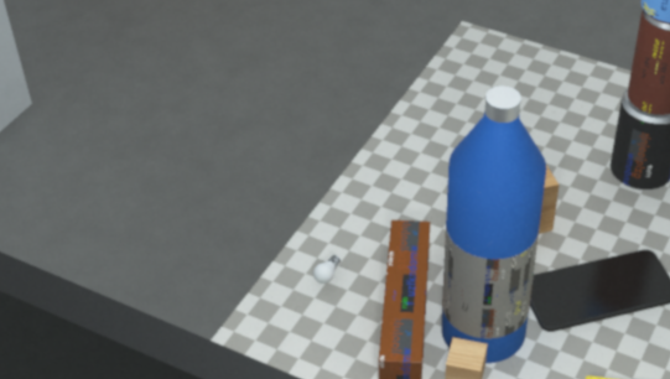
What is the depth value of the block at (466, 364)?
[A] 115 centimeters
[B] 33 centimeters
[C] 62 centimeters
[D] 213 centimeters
A
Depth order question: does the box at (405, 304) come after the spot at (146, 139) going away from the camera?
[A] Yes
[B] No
B
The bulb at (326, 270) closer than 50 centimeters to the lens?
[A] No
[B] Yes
A
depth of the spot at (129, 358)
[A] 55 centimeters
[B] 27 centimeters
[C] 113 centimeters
A
